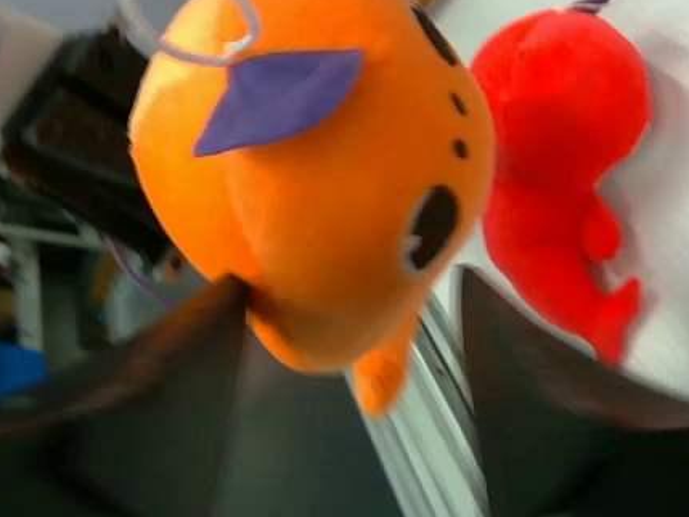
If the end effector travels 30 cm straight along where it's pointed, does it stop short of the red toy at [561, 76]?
no
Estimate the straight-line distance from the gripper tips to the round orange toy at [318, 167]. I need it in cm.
2.9 cm
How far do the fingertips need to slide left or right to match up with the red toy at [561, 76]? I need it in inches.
right: 4.3 in
